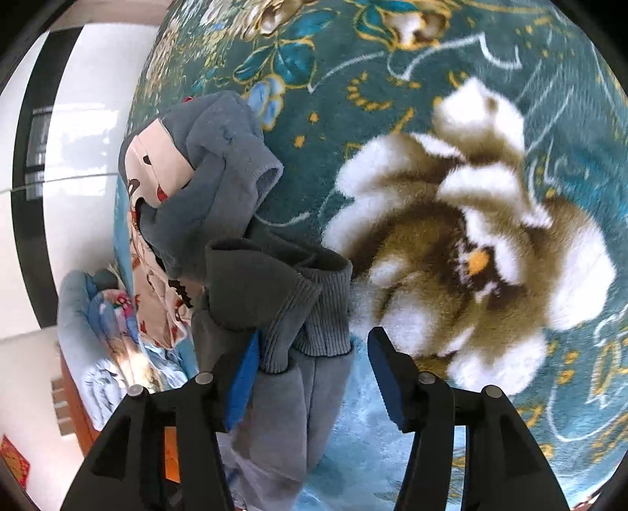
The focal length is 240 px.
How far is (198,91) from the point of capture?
9.15 inches

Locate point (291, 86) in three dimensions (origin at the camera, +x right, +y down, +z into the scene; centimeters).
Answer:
(-1.6, -13.4, 13.8)

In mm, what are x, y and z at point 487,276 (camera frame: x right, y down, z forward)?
(79, 3, 89)

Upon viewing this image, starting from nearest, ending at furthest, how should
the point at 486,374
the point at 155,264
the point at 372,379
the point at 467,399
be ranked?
1. the point at 467,399
2. the point at 486,374
3. the point at 372,379
4. the point at 155,264

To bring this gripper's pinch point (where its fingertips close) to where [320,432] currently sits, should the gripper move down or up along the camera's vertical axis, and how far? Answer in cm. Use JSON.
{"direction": "down", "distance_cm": 7.8}

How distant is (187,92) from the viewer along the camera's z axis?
0.834 ft

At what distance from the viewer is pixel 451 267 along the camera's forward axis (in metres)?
0.100

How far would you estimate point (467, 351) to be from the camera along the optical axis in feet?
0.322

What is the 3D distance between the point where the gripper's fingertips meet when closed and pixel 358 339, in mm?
30

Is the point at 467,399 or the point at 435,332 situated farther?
the point at 435,332

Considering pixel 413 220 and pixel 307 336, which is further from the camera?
pixel 307 336

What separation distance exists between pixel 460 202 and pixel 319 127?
0.095 meters

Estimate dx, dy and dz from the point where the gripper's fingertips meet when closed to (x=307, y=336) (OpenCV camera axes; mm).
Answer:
(-5, 0, 1)

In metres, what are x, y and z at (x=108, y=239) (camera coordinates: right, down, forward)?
(-1.387, -0.208, 1.174)

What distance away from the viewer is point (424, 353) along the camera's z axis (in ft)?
0.374

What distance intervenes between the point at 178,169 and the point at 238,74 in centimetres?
11.6

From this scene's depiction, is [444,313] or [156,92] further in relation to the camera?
[156,92]

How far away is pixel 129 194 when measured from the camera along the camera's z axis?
152 mm

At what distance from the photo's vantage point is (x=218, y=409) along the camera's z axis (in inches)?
2.56

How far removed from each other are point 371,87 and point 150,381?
49.59 inches

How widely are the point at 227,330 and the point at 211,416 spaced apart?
0.073 metres

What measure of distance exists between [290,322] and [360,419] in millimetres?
101

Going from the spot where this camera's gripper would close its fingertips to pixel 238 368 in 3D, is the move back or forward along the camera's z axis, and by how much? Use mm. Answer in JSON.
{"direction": "back", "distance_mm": 44}

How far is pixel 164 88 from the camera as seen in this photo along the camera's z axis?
0.333 metres

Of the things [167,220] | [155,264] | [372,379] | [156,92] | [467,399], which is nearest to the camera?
[467,399]

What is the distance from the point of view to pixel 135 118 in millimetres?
564

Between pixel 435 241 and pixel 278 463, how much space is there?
162 millimetres
